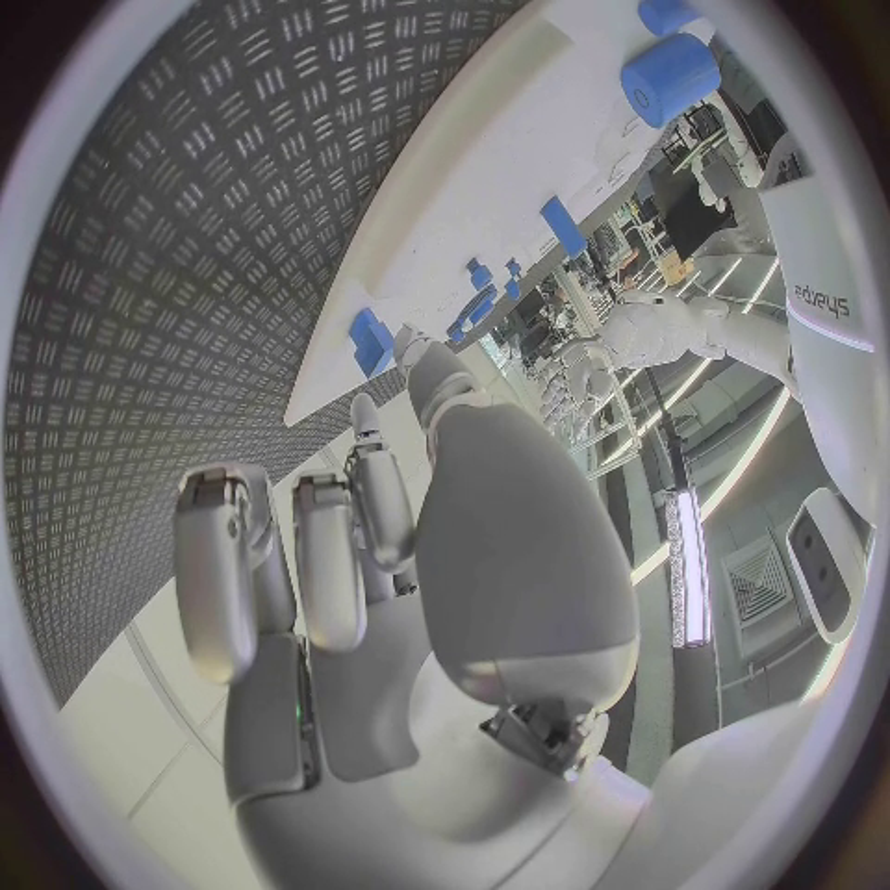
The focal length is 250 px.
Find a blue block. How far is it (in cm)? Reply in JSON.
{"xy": [371, 338], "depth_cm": 12.5}
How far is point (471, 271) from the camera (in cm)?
14.2
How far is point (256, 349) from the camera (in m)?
0.092
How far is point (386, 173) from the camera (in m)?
0.069
